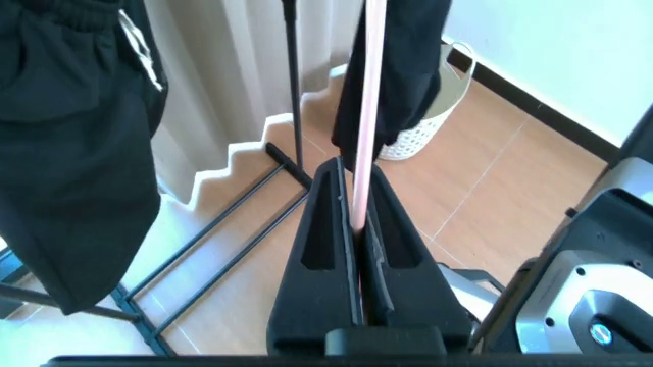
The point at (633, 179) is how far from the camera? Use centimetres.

33.6 centimetres

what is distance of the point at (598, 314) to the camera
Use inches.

11.8 inches

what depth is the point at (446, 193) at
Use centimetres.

132.9 centimetres

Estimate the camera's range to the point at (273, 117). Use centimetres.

144.9 centimetres

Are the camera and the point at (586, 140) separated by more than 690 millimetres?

Yep

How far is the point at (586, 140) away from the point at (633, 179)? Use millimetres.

1336 millimetres

